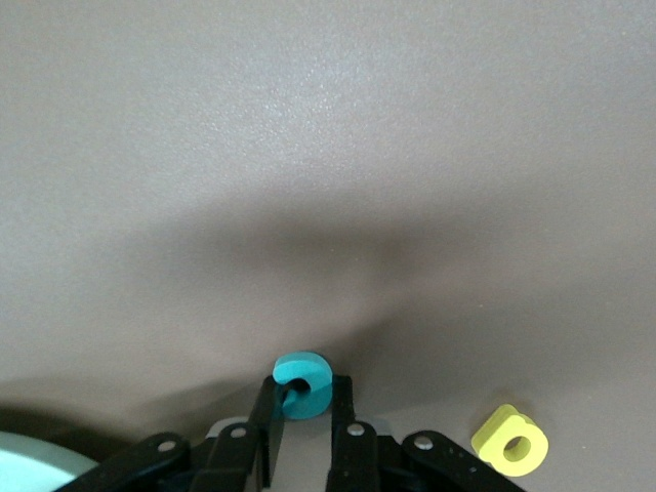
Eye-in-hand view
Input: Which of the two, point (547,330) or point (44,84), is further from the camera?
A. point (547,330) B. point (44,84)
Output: A.
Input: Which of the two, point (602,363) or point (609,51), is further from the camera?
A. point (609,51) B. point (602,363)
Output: B.
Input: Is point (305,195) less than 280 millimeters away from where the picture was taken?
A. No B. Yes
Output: B.
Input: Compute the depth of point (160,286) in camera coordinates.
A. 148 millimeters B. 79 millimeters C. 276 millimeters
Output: A.
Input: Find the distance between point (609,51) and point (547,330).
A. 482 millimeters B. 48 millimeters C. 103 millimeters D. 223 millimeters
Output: C.
